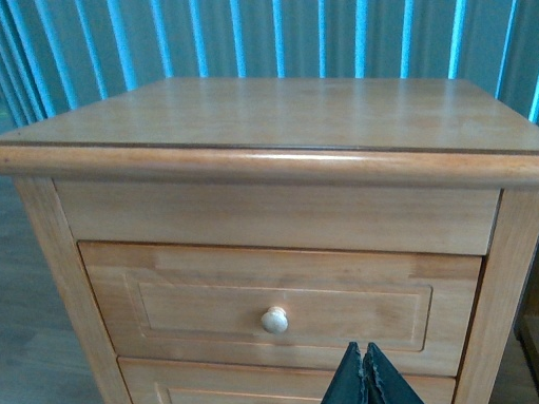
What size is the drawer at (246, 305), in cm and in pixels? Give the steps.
True span ≈ 36.6 cm
Opposite edges: (97, 298), (469, 316)
Apparent span = √((469 − 97)² + (316 − 298)²) = 372 px
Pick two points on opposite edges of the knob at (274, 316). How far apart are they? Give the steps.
True span ≈ 2.6 cm
Opposite edges: (274, 306), (274, 333)
Apparent span = 333 − 306 = 27 px
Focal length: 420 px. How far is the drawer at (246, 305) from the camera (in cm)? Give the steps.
Distance from the camera = focal length × true span ÷ apparent span = 420 × 36.6 ÷ 372 = 41.3 cm
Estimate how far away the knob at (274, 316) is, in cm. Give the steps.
Distance from the camera = focal length × true span ÷ apparent span = 420 × 2.6 ÷ 27 = 40.4 cm
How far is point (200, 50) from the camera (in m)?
1.510
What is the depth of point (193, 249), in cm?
38.1
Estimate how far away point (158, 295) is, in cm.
41.3
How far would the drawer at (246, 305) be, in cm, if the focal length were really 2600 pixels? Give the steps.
Distance from the camera = focal length × true span ÷ apparent span = 2600 × 36.6 ÷ 372 = 255.8 cm
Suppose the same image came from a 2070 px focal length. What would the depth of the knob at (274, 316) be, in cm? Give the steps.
Distance from the camera = focal length × true span ÷ apparent span = 2070 × 2.6 ÷ 27 = 199.3 cm
